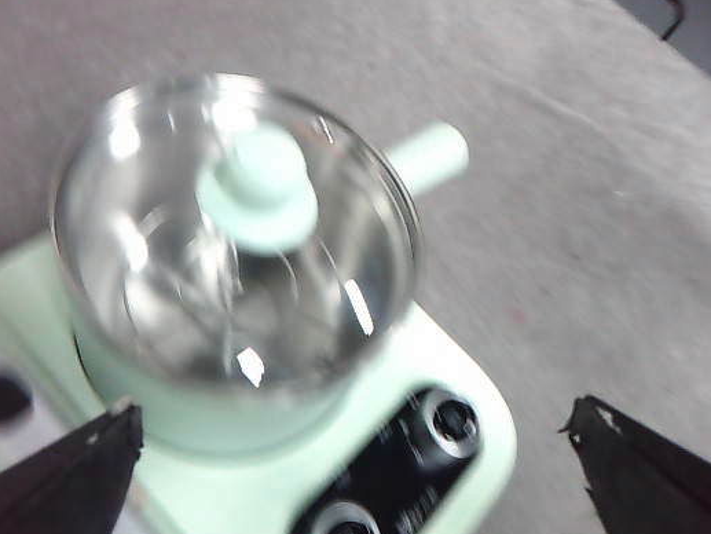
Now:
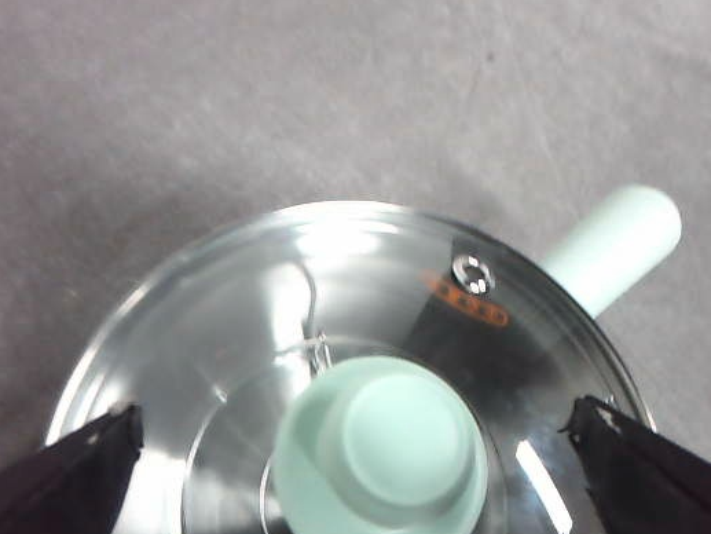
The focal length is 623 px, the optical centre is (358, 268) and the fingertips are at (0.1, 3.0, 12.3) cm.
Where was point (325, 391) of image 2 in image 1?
[231, 151]
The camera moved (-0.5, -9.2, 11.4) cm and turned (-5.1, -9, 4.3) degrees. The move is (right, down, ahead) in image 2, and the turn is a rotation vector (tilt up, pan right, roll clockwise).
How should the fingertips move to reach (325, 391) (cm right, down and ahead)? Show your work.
Match in image 1: (231, 151)
Lens distortion: small
With the camera's turn undone = (231, 151) rotated by (5.1, 9, -4.3) degrees = (319, 102)
Disparity in y = 102 - 391 = -289 px
Pixels from centre = 102 - 268 = -166 px
Depth = (focal length * move down - pixels from centre * move ahead) / disparity = (623 * (-9.2) - (-166) * 11.4) / (-289) = (-5731.6 - (-1892.4)) / (-289) = -3839.2 / (-289) = 13.3 cm
Right of the camera = (x - centre x) * depth / focal length = (325 - 358) * 13.3 / 623 = -0.7 cm
Down from the camera = (y - centre y) * depth / focal length = (391 - 268) * 13.3 / 623 = 2.6 cm
From the fingertips = (right, down, depth) - fingertips = (-0.7, 2.6, 13.3) - (0.1, 3.0, 12.3) = (-0.8, -0.4, 1.0) cm
Between the fingers? maybe
